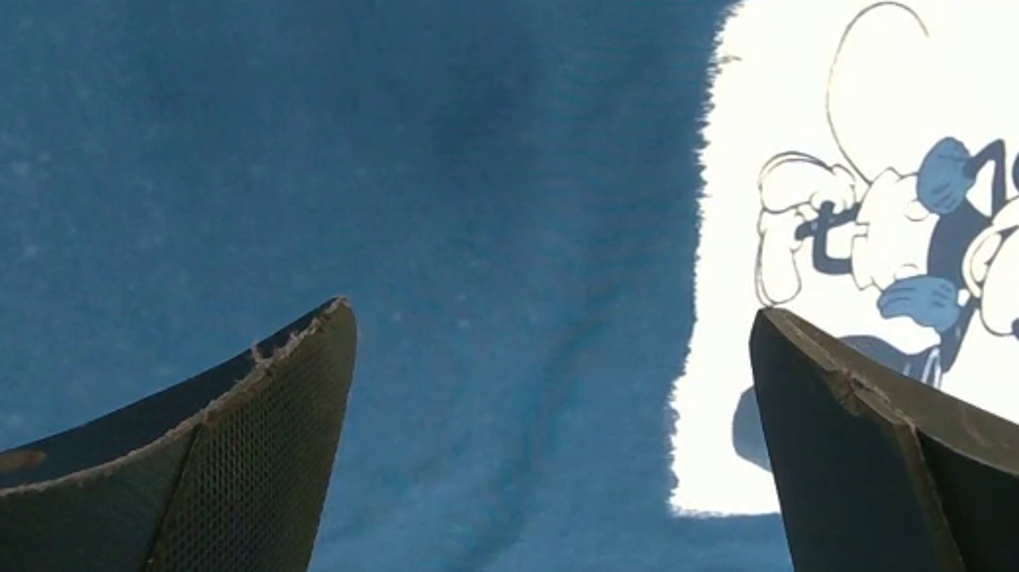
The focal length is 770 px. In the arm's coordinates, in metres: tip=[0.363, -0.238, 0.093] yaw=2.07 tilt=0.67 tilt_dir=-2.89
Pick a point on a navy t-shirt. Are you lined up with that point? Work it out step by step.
Navy t-shirt: pixel (567, 59)
Where the gripper would land if lowered vertically: (510, 229)
Error right in the picture ≈ 0.017 m
Error up in the picture ≈ 0.048 m
Picture right, in the arm's axes = (cos(yaw), sin(yaw)) = (cos(2.07), sin(2.07)) = (-0.479, 0.878)
Picture up, in the arm's axes = (-sin(yaw), cos(yaw)) = (-0.878, -0.479)
Move = error right × picture right + error up × picture up = 0.017 × (-0.479, 0.878) + 0.048 × (-0.878, -0.479) = (-0.050, -0.008) m
Target = tip + move = (0.363, -0.238) + (-0.050, -0.008) = (0.313, -0.246) m
Length of the move = √((-0.050)² + (-0.008)²) = 0.051 m
Lined up (within 0.02 m)? 0.051 ≥ 0.02, so no
